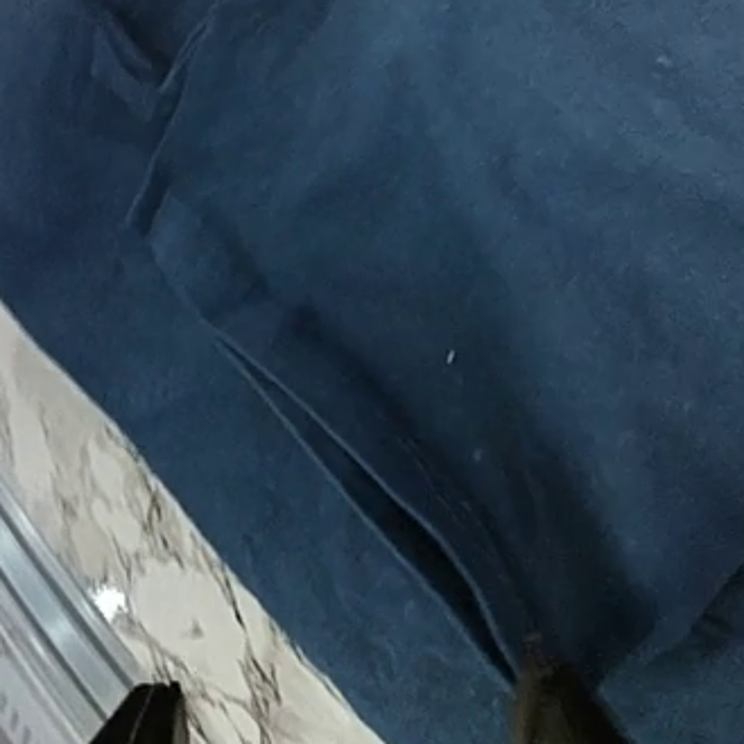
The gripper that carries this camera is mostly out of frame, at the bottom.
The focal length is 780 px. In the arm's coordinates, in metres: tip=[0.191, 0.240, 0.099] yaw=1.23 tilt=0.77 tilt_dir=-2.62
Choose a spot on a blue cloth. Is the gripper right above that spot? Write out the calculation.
Blue cloth: pixel (559, 166)
Where the gripper would land: (542, 572)
Gap right in the image: about 0.004 m
Gap up in the image: about 0.085 m
Image right, in the arm's axes = (cos(yaw), sin(yaw)) = (cos(1.23), sin(1.23)) = (0.334, 0.942)
Image up, in the arm's axes = (-sin(yaw), cos(yaw)) = (-0.942, 0.334)
Move = gap right * image right + gap up * image up = 0.004 * (0.334, 0.942) + 0.085 * (-0.942, 0.334) = (-0.079, 0.032) m
Goal = tip + move = (0.191, 0.240) + (-0.079, 0.032) = (0.112, 0.272) m
Distance to move = sqrt((-0.079)^2 + 0.032^2) = 0.085 m
Lined up (within 0.02 m)? 0.085 >= 0.02, so no
